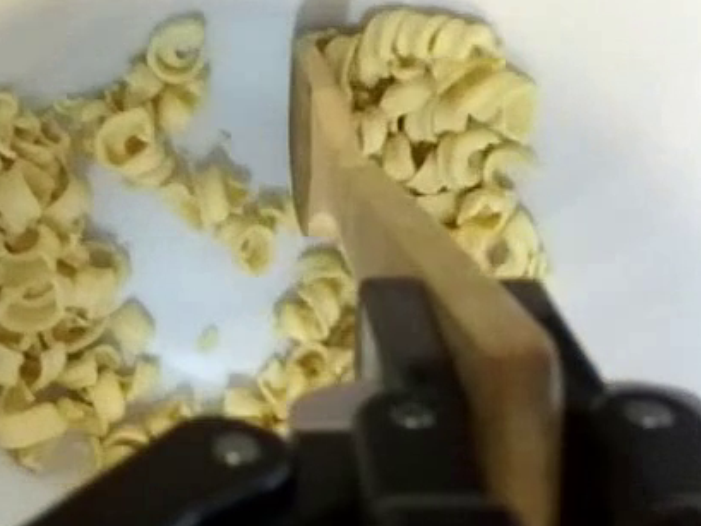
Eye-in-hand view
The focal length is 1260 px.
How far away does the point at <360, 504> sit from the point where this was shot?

Estimated at 12.1 centimeters.

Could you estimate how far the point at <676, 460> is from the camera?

Close to 12.4 centimeters.

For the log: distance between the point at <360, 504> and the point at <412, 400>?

approx 1.6 centimeters

